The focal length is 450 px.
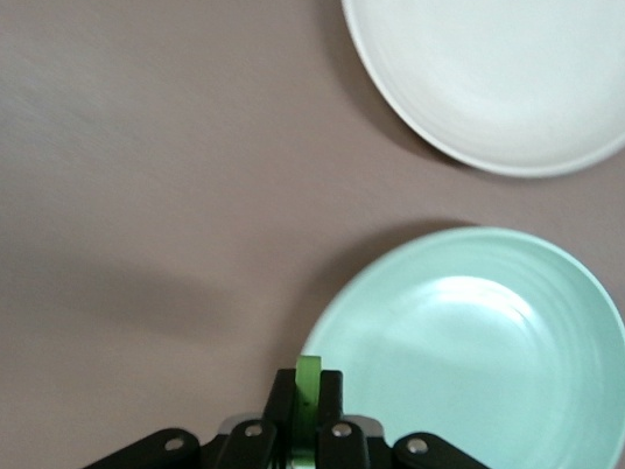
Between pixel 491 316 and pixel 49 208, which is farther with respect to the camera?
pixel 491 316

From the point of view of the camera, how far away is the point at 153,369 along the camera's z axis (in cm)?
24.4

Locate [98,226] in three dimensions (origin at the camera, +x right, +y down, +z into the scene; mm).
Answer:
(-108, -4, 234)

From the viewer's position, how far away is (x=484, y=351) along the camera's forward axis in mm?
256

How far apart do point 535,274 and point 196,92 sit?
0.207 m

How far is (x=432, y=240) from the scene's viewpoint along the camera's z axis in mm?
224

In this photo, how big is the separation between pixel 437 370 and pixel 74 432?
200 millimetres

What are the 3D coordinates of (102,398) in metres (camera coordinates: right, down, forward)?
(-0.111, 0.087, 0.242)

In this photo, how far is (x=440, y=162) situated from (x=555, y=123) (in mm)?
71

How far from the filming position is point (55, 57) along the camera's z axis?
0.224m

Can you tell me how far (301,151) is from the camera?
0.792 feet

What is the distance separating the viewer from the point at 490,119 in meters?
0.248

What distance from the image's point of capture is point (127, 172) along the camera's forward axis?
233mm

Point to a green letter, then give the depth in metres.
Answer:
[308,404], 0.143 metres

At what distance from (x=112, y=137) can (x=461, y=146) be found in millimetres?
178

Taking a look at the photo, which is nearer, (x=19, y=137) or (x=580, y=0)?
(x=19, y=137)

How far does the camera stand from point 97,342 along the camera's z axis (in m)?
0.239

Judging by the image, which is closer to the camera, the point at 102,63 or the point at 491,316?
the point at 102,63
